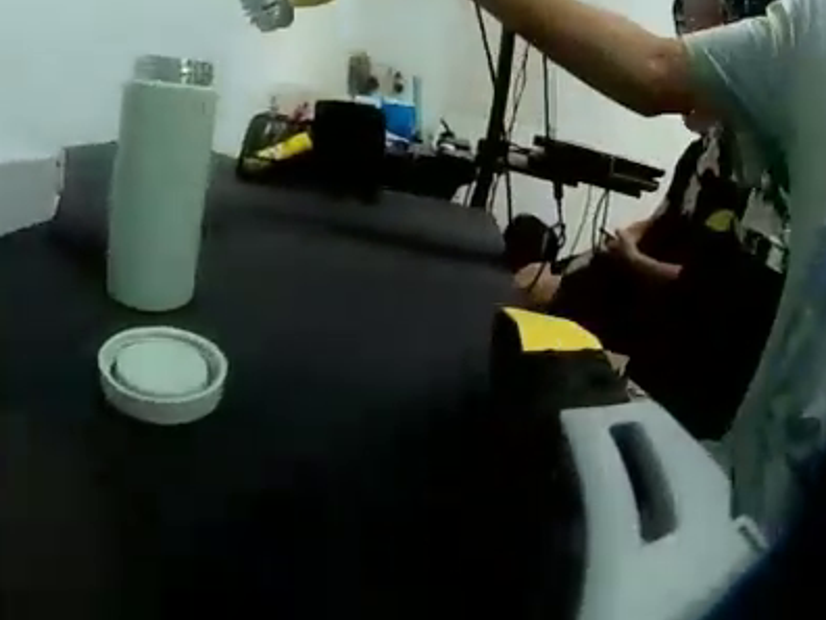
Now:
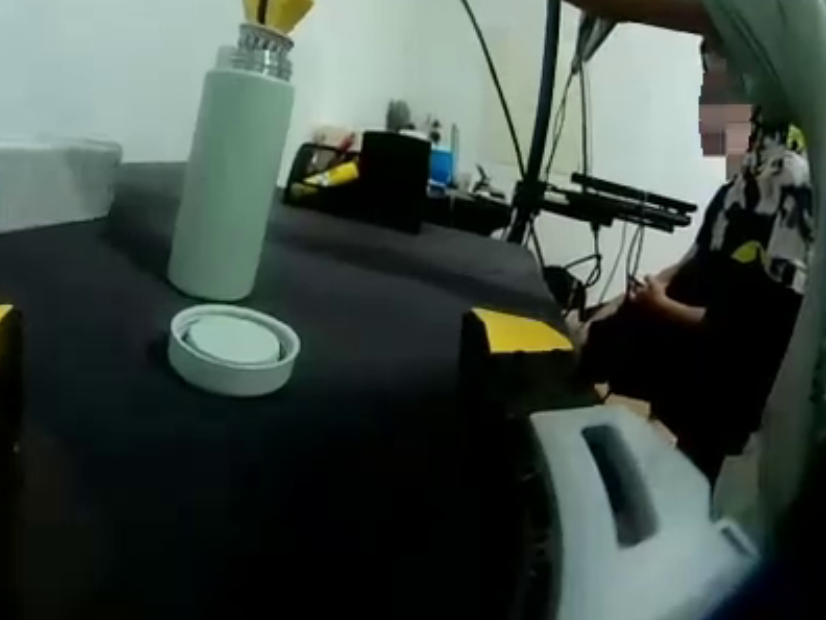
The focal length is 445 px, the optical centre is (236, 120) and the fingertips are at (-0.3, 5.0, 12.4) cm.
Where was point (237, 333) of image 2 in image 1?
[166, 360]
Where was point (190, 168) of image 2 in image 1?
[116, 181]
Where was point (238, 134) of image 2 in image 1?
[160, 148]
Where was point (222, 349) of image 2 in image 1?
[149, 380]
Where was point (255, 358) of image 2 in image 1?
[182, 387]
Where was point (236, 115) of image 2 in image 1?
[156, 129]
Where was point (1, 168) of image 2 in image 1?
out of view
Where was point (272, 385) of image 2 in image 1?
[202, 411]
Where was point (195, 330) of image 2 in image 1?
[122, 360]
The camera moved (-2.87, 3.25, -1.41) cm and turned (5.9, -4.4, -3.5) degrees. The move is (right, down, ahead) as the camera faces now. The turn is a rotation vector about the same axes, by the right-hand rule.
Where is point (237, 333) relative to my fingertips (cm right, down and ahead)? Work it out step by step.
Match in image 1: (166, 360)
Lens distortion: too large to triangulate
Estimated depth ≈ 20.1 cm
Right of the camera ≈ 0.1 cm
Down from the camera ≈ 10.4 cm
Offset = (right, down, depth) − fingertips = (0.1, 10.4, 20.1) − (-0.3, 5.0, 12.4) = (0.4, 5.4, 7.7) cm
Would the fingertips close on that exact spot? no
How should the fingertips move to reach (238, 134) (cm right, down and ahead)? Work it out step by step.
Match in image 1: (160, 148)
Lens distortion: small
With the camera's turn undone = (160, 148) rotated by (-5.9, 4.4, 3.5) degrees = (191, 190)
Parallax in y = 190 − 134 = 56 px
Pixels from centre = 190 − 120 = 70 px
Depth = (focal length × move down − pixels from centre × move ahead) ÷ parallax = (445 × 3.25 − 70 × (-1.41)) ÷ 56 = (1446.25 − (-98.7)) ÷ 56 = 1544.95 ÷ 56 = 27.6 cm
Right of the camera = (x − centre x) × depth ÷ focal length = (238 − 236) × 27.6 ÷ 445 = 0.1 cm
Down from the camera = (y − centre y) × depth ÷ focal length = (134 − 120) × 27.6 ÷ 445 = 0.9 cm
Offset = (right, down, depth) − fingertips = (0.1, 0.9, 27.6) − (-0.3, 5.0, 12.4) = (0.4, -4.1, 15.2) cm
Would the fingertips close on that exact spot? no
